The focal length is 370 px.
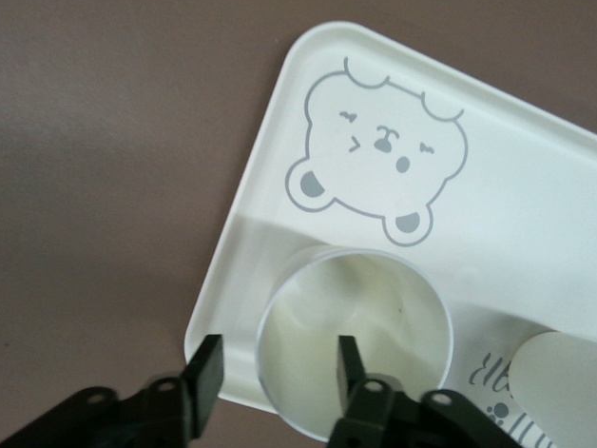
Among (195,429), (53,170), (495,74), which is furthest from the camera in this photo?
(495,74)

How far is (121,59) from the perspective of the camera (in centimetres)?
20.0

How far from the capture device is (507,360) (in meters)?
0.236

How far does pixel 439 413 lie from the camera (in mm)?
101

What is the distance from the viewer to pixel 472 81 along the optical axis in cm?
20.8

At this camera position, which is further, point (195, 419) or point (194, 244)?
point (194, 244)

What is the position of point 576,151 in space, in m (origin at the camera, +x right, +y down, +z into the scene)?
(0.174, -0.045, 0.226)

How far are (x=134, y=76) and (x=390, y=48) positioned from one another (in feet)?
0.466

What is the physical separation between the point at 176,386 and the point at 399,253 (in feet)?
0.485

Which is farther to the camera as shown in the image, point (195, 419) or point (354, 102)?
point (354, 102)

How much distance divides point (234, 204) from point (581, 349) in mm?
214

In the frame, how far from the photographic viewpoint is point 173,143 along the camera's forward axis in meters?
0.206

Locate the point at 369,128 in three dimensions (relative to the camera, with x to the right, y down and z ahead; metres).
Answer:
(0.041, -0.055, 0.212)

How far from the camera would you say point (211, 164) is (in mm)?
209

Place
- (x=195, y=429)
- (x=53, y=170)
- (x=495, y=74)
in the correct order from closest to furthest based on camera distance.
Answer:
(x=195, y=429)
(x=53, y=170)
(x=495, y=74)

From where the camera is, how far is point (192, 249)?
212 millimetres

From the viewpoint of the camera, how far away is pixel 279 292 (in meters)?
0.150

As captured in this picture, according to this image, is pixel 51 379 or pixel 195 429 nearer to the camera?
pixel 195 429

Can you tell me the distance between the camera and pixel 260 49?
207 mm

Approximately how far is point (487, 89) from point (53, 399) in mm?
306

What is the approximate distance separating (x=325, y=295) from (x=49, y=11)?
0.213 m

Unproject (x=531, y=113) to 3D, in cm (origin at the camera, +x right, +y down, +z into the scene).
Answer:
(13.8, -6.5, 21.4)

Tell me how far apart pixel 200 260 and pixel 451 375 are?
0.569 feet
